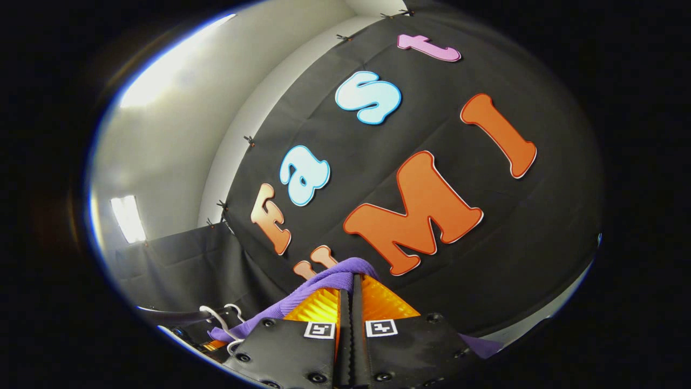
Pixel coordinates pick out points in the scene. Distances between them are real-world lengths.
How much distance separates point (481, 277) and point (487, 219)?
0.850 ft

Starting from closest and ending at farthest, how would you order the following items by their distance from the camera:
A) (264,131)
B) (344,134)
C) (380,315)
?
1. (380,315)
2. (344,134)
3. (264,131)

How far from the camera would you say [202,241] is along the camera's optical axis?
0.752 m

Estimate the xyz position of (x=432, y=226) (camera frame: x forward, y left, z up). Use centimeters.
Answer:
(46.7, -25.7, -9.4)

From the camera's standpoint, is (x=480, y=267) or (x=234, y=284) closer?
(x=480, y=267)

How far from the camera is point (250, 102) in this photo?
0.817 m

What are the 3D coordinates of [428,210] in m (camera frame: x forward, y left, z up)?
(0.466, -0.239, -0.040)

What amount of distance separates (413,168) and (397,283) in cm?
46.1

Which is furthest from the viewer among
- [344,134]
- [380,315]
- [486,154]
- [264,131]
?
[264,131]

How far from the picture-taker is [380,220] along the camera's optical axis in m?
0.528

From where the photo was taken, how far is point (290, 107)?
2.236 ft

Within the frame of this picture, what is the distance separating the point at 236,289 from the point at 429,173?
1.205 m

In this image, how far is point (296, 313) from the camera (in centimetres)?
7.6

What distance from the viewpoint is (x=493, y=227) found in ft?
1.270

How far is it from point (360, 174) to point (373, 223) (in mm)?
185

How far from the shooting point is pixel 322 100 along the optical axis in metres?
0.600

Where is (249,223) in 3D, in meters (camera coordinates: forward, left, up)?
(0.859, 0.545, -0.159)

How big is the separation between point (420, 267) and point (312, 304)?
1.750ft

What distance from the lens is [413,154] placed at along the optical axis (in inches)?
18.19

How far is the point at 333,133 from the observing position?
58.5 centimetres

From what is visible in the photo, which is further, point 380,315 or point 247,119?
point 247,119

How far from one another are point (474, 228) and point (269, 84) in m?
1.290

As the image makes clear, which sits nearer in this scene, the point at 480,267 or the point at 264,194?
the point at 480,267
